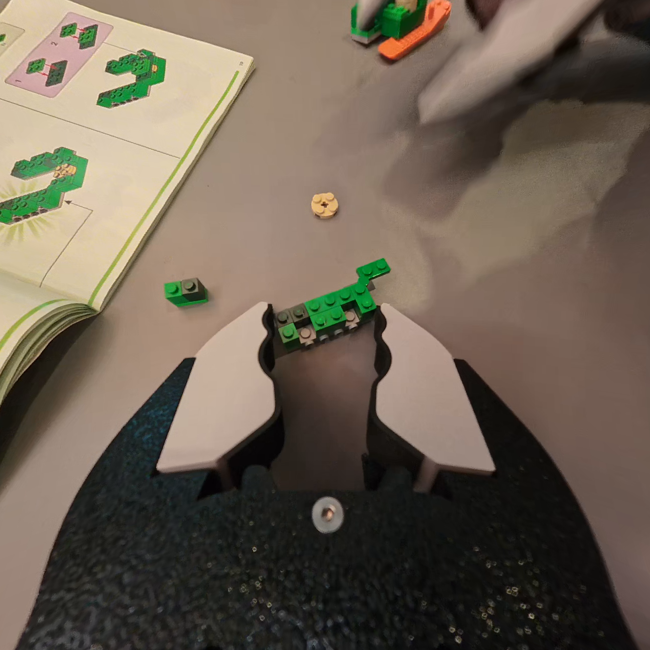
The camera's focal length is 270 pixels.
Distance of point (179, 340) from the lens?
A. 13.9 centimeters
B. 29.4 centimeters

A. 13.9 centimeters

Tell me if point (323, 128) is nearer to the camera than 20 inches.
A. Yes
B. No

A. Yes

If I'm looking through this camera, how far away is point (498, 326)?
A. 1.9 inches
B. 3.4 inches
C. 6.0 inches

C. 6.0 inches

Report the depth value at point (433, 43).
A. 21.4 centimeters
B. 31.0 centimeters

A. 21.4 centimeters

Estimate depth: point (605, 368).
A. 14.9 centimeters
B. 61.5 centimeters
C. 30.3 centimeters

A. 14.9 centimeters

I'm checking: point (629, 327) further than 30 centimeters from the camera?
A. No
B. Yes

A. No

